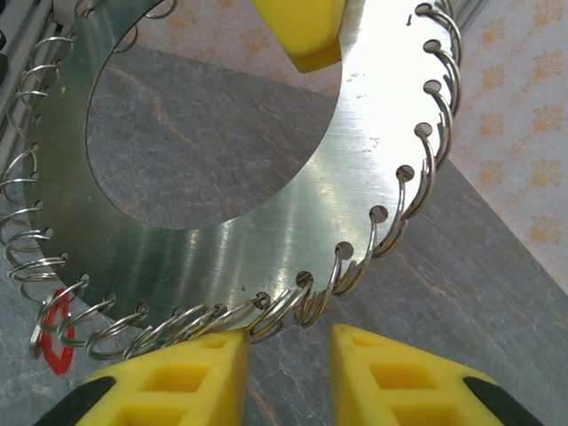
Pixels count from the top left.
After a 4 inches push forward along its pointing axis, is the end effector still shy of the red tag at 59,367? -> no
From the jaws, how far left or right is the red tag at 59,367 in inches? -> 5.4 inches left
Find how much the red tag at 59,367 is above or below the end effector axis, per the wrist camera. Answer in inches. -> 4.0 inches down
